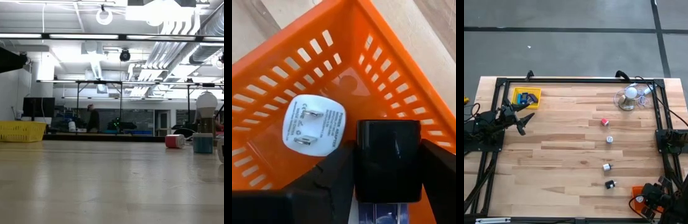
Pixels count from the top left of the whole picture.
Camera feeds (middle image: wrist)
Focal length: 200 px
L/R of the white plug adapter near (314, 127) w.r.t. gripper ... left
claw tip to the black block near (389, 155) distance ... 0.6 in
